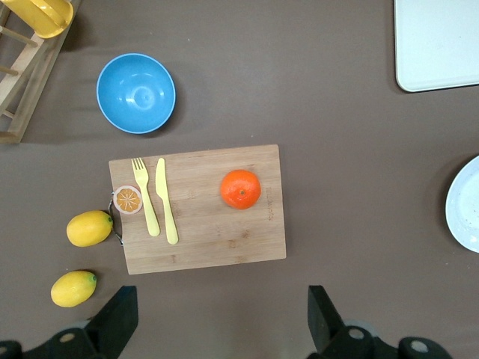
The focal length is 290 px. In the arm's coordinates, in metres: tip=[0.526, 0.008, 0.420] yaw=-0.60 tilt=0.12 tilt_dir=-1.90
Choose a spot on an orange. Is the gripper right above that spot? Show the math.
Orange: pixel (240, 190)
Going straight down, the gripper lands at: (229, 176)
Error right in the picture ≈ 0.019 m
Error up in the picture ≈ -0.023 m
Picture right, in the arm's axes = (cos(yaw), sin(yaw)) = (cos(-0.60), sin(-0.60)) = (0.825, -0.565)
Picture up, in the arm's axes = (-sin(yaw), cos(yaw)) = (0.565, 0.825)
Move = error right * picture right + error up * picture up = 0.019 * (0.825, -0.565) + (-0.023) * (0.565, 0.825) = (0.003, -0.030) m
Goal = tip + move = (0.526, 0.008) + (0.003, -0.030) = (0.529, -0.022) m
Length of the move = sqrt(0.003^2 + (-0.030)^2) = 0.030 m
Lined up (within 0.02 m)? 0.030 >= 0.02, so no
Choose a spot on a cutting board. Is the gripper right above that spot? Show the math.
Cutting board: pixel (220, 235)
Going straight down, the gripper lands at: (229, 176)
Error right in the picture ≈ -0.023 m
Error up in the picture ≈ -0.128 m
Picture right, in the arm's axes = (cos(yaw), sin(yaw)) = (cos(-0.60), sin(-0.60)) = (0.825, -0.565)
Picture up, in the arm's axes = (-sin(yaw), cos(yaw)) = (0.565, 0.825)
Move = error right * picture right + error up * picture up = -0.023 * (0.825, -0.565) + (-0.128) * (0.565, 0.825) = (-0.091, -0.093) m
Goal = tip + move = (0.526, 0.008) + (-0.091, -0.093) = (0.435, -0.085) m
Length of the move = sqrt((-0.091)^2 + (-0.093)^2) = 0.130 m
Lined up (within 0.02 m)? 0.130 >= 0.02, so no
